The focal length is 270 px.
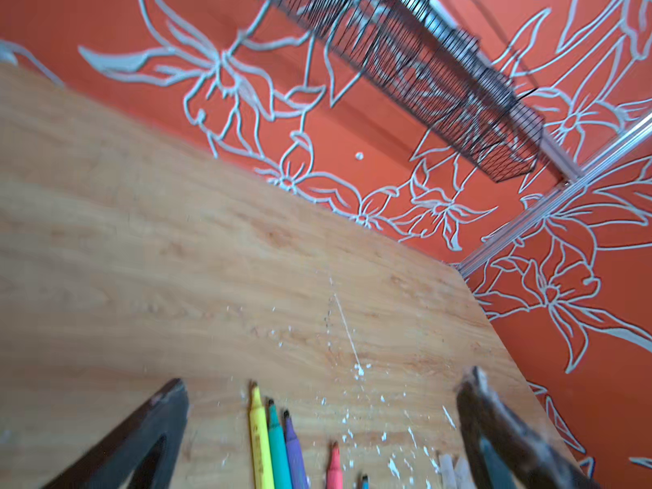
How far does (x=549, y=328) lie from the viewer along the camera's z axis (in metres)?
0.753

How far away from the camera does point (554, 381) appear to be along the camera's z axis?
716mm

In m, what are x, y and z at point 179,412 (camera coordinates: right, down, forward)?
(-0.045, 0.048, 0.085)

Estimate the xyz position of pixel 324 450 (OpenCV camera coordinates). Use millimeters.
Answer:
(-2, 207, 304)

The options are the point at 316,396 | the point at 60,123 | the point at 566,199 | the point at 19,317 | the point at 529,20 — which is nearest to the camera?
the point at 19,317

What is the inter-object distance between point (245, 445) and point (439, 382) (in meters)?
0.361

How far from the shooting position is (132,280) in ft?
0.967

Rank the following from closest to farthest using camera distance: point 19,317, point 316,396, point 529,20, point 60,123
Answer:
point 19,317, point 316,396, point 60,123, point 529,20

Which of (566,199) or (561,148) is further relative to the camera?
(566,199)

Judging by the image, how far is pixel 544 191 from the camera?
2.662 feet

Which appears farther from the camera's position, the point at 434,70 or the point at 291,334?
the point at 434,70

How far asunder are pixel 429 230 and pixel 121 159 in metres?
0.758

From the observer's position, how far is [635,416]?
0.599 metres

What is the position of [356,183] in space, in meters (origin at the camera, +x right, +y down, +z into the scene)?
(0.074, -0.142, 0.673)

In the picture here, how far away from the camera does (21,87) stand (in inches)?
14.53

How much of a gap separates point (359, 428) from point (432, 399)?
0.566 feet

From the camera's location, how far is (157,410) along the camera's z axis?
74 millimetres

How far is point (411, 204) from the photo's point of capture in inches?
29.54

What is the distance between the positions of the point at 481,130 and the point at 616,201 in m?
0.426

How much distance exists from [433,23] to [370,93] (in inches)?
5.64

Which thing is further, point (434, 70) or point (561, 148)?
point (561, 148)

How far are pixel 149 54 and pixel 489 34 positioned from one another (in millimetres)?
590

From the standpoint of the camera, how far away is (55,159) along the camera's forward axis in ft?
1.085
